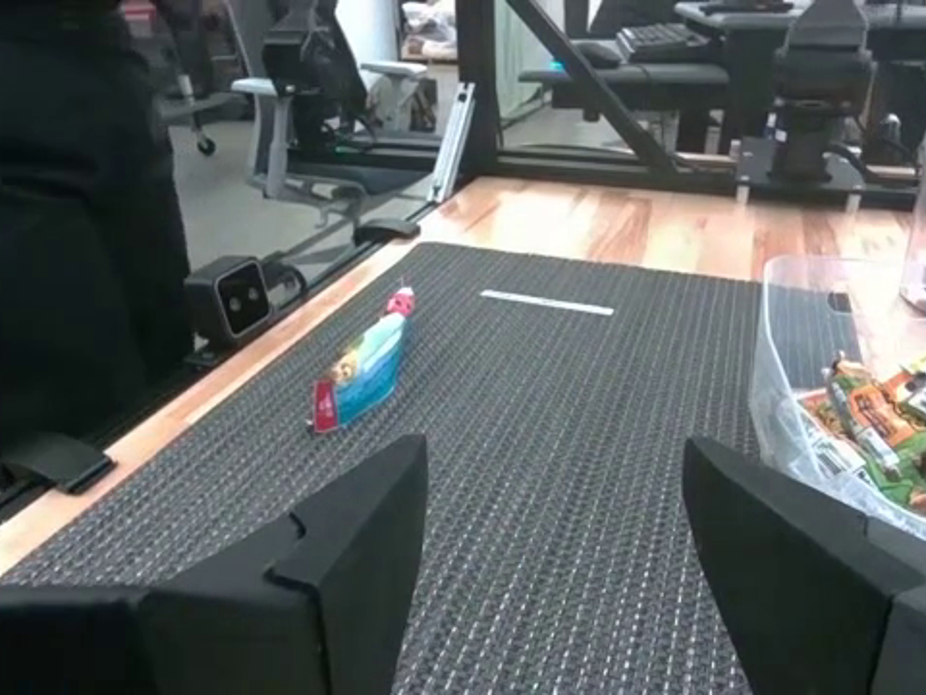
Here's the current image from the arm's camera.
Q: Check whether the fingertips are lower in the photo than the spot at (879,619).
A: No.
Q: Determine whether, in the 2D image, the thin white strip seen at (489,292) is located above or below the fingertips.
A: Above.
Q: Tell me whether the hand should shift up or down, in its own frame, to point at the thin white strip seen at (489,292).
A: Down.
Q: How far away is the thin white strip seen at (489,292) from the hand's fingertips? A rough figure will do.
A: 389 millimetres.
